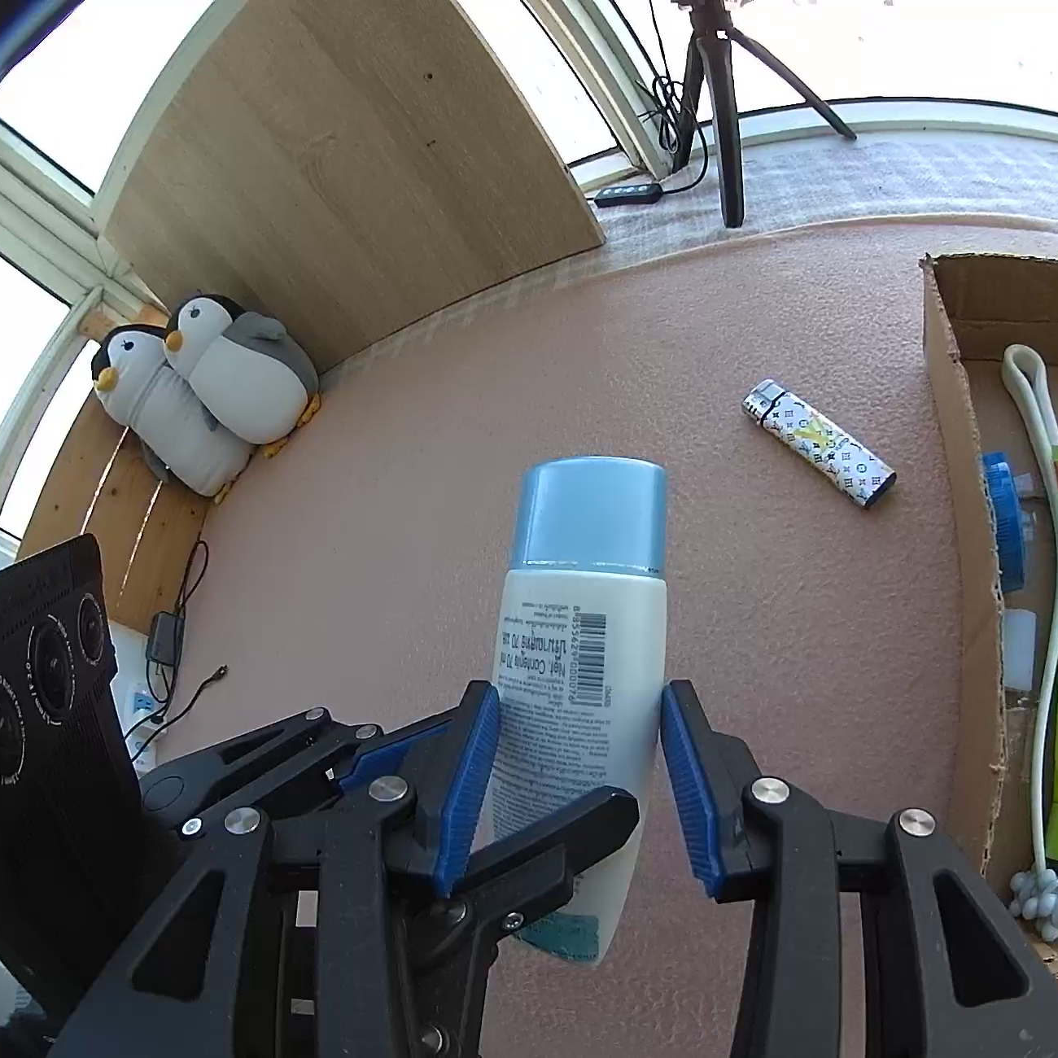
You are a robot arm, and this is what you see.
If this photo were rotated 180 degrees, would the patterned lighter end up right of centre?

no

If I poke the left side of the patterned lighter, as seen in the image, does it move closer to the pale blue cap at pixel column 590, row 512?

no

Sorting objects by depth in ascending order, with depth measured from the camera, which comes last, the patterned lighter or the bottle at pixel column 581, row 622?

the patterned lighter

If the items were listed from top to bottom as they appear in the image, would the patterned lighter come after the bottle at pixel column 581, row 622?

no

